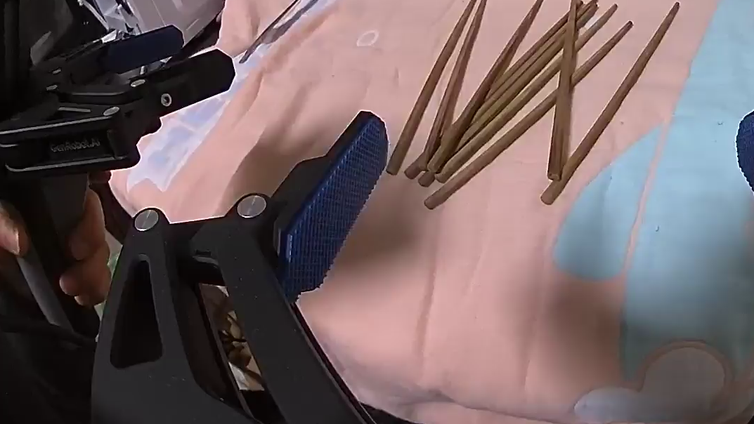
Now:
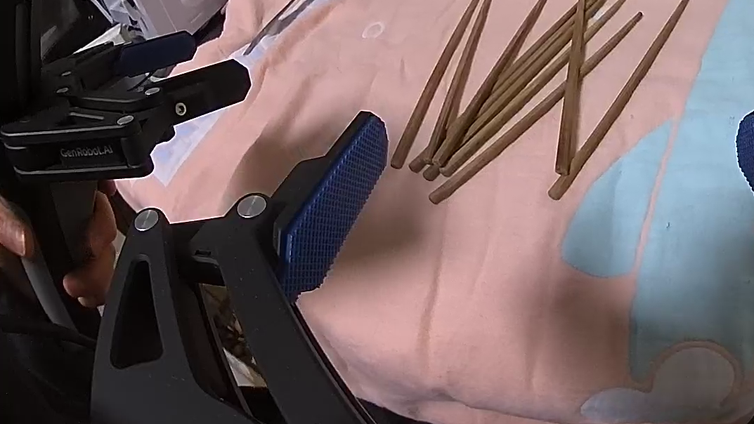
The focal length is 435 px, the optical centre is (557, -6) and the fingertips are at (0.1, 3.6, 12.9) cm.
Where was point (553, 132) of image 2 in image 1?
[545, 138]
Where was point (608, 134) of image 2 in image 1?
[599, 140]
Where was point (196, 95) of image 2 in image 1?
[181, 85]
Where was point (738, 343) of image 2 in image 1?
[728, 344]
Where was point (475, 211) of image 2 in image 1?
[468, 216]
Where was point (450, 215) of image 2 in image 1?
[444, 221]
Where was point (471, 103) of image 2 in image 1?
[465, 110]
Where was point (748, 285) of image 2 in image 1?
[737, 286]
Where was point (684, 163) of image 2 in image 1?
[673, 167]
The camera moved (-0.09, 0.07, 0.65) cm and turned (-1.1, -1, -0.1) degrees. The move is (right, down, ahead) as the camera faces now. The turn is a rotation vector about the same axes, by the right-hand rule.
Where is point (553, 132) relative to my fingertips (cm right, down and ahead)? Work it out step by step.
Same point in image 1: (545, 138)
Lens distortion: small
Corrected for the turn = (545, 138) rotated by (1.1, 1, 0.1) degrees = (552, 129)
Shift in y = 129 - 132 = -3 px, too small to triangulate
Depth by eye ≈ 28.6 cm
Right of the camera ≈ -0.3 cm
Down from the camera ≈ 9.4 cm
Offset = (right, down, depth) - fingertips = (-0.3, 9.4, 28.6) - (0.1, 3.6, 12.9) = (-0.4, 5.8, 15.7) cm
If I closed now, would that point be between the fingertips? no
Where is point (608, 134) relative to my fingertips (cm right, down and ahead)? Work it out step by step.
Same point in image 1: (599, 140)
Lens distortion: small
Corrected for the turn = (599, 140) rotated by (1.1, 1, 0.1) degrees = (606, 131)
Shift in y = 131 - 134 = -3 px, too small to triangulate
Depth by eye ≈ 27.8 cm
Right of the camera ≈ 3.4 cm
Down from the camera ≈ 9.4 cm
Offset = (right, down, depth) - fingertips = (3.4, 9.4, 27.8) - (0.1, 3.6, 12.9) = (3.3, 5.8, 14.9) cm
If I closed now, would that point be between the fingertips? no
